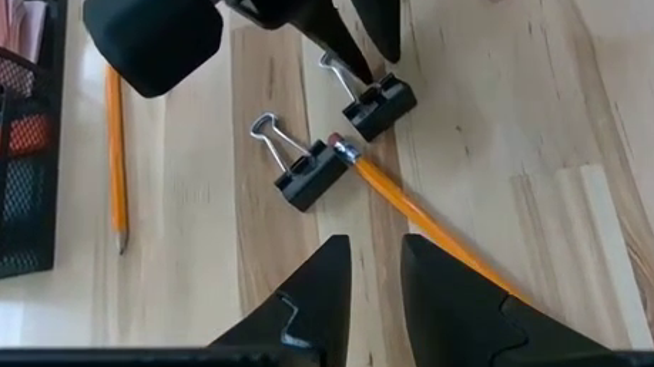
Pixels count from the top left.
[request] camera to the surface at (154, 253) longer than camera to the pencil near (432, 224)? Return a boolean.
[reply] True
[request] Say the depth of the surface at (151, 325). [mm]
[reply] 241 mm
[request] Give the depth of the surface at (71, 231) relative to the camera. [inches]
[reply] 10.7 in
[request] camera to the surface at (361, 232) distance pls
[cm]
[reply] 22.2 cm
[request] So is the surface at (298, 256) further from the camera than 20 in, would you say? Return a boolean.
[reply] False
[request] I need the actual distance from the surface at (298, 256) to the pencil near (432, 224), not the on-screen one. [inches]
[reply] 2.6 in
